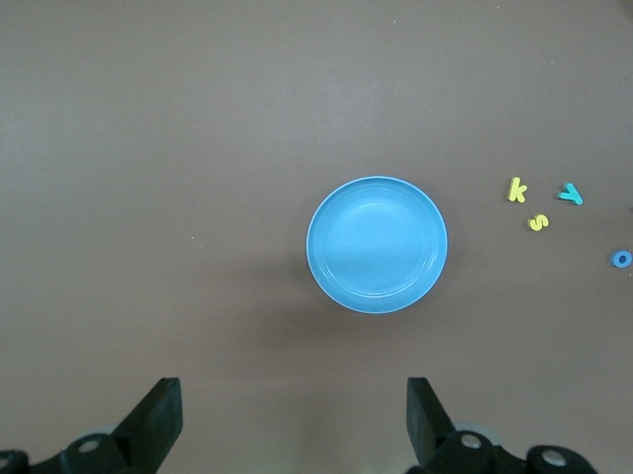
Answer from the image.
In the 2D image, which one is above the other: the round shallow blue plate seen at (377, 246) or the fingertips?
the round shallow blue plate seen at (377, 246)

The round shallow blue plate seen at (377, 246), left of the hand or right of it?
right

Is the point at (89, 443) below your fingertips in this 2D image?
yes

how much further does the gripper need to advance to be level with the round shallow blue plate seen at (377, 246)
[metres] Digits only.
0.395

